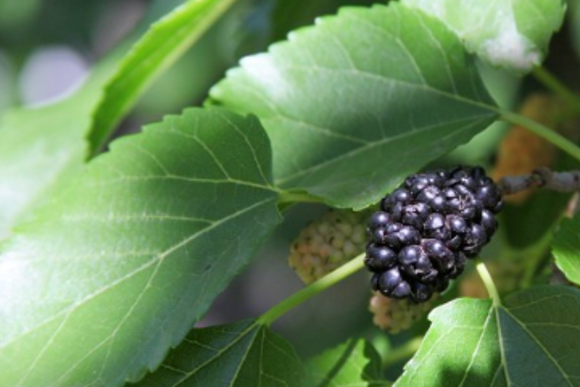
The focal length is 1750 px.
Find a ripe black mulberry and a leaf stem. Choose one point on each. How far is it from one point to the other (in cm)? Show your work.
Ripe black mulberry: at (430, 231), depth ≈ 22.9 cm
Leaf stem: at (574, 152), depth ≈ 24.6 cm
Gap across the image ≈ 2.3 cm
Depth gap = 24.6 - 22.9 = 1.7 cm
Straight-line distance = sqrt(gap across the image^2 + depth gap^2) = sqrt(2.3^2 + 1.7^2) = 2.9 cm
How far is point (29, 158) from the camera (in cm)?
30.2
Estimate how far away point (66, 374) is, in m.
0.226
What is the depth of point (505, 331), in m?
0.231
